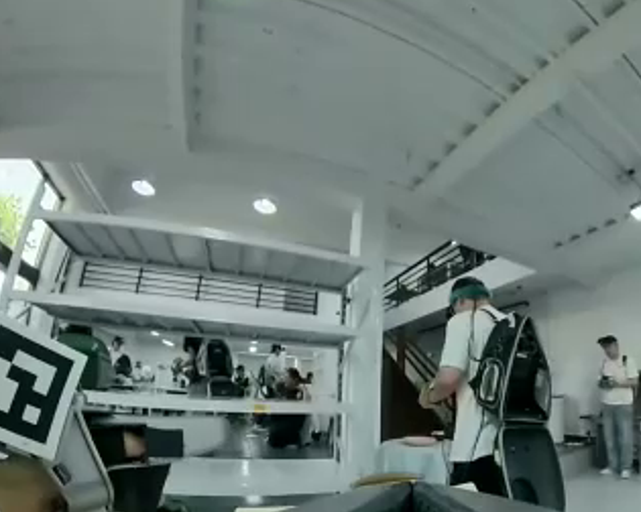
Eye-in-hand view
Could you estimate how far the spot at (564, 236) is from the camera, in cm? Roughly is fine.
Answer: About 287 centimeters.
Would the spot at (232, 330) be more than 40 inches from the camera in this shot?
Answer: Yes.
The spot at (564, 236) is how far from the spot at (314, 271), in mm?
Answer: About 2948 millimeters.
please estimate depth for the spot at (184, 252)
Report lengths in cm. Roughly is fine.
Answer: About 195 centimeters.
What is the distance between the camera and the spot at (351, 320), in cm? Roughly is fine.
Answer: About 225 centimeters.
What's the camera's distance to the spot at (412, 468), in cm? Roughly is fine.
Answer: About 151 centimeters.
